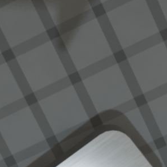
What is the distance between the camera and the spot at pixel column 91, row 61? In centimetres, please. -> Looks like 25.4 centimetres.
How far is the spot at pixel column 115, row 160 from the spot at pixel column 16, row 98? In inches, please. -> Somewhere around 3.5 inches.
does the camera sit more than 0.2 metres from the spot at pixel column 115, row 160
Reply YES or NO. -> YES.
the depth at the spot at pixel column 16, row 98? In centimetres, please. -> 25.5 centimetres from the camera.
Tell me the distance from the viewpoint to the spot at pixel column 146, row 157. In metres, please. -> Its depth is about 0.268 metres.
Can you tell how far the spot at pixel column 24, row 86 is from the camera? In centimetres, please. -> 25.4 centimetres from the camera.
